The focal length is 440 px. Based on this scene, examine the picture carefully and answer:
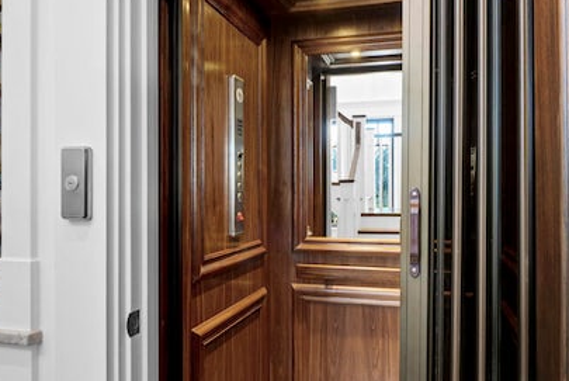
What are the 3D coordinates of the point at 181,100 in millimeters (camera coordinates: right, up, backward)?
(-274, 242, -1215)

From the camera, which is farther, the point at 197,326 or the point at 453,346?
the point at 197,326

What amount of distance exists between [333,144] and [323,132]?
8cm

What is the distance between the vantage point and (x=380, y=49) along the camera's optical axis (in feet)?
6.94

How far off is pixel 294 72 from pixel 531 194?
1.53 m

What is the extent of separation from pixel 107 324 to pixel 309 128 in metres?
1.50

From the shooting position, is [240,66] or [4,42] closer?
[4,42]

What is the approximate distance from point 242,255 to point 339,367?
0.78 meters

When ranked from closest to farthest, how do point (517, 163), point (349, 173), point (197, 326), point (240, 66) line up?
point (517, 163) < point (197, 326) < point (240, 66) < point (349, 173)

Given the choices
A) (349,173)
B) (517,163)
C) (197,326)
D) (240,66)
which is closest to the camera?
(517,163)

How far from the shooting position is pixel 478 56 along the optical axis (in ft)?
3.10

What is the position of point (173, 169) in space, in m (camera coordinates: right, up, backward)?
(-0.30, 0.06, -1.21)

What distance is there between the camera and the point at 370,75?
219 centimetres

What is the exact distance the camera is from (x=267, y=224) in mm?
2215

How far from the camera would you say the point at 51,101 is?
968 millimetres

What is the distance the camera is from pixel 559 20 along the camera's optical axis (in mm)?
644

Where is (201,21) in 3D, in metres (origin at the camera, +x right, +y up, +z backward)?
(-0.28, 0.58, -1.55)

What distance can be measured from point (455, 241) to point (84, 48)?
88 centimetres

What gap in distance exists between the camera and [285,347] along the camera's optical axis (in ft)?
7.16

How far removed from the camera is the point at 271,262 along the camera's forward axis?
223 centimetres

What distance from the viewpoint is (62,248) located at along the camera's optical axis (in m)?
0.95

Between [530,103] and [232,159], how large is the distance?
3.91ft

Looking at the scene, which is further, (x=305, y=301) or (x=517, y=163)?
(x=305, y=301)
